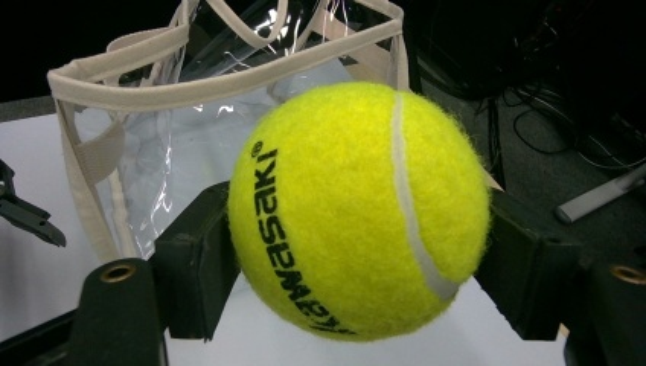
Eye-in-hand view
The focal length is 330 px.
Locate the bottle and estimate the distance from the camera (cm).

Not in view.

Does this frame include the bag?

Yes.

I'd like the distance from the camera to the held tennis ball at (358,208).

5.7 cm.

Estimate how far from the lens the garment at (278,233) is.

Not in the image.

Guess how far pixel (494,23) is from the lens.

134.7 cm.

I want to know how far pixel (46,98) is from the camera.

115.8 cm.

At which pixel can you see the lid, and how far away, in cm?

No lid visible.

